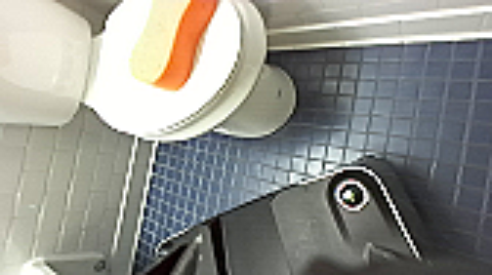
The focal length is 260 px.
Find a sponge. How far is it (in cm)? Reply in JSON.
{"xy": [180, 19], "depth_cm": 45.4}
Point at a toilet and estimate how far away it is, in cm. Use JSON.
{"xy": [232, 100], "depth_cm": 51.3}
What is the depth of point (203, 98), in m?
0.48
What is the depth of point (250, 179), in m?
0.92
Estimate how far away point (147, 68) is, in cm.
48.0
